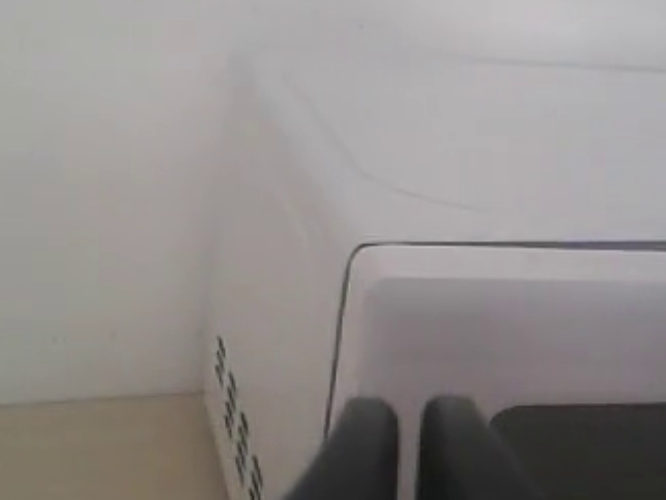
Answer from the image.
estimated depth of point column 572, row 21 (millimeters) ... 619
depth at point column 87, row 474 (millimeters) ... 616
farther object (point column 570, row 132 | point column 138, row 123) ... point column 138, row 123
